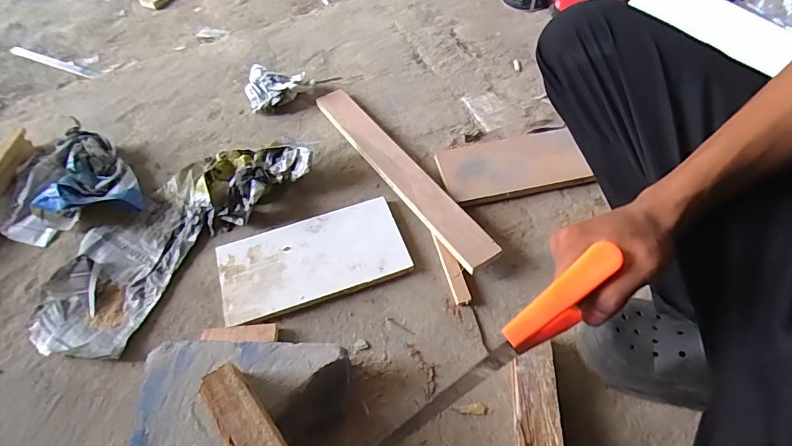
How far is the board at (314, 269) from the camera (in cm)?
65.4
